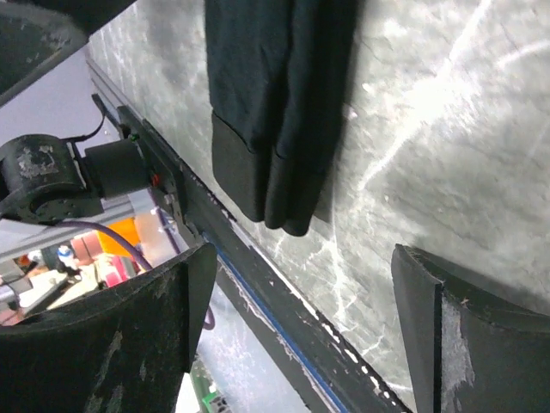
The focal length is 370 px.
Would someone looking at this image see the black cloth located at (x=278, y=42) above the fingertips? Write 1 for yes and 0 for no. 1
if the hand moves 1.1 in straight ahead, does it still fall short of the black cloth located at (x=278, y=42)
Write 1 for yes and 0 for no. 1
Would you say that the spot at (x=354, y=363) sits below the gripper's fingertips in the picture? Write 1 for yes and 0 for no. 1
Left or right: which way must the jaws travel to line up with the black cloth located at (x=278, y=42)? Left
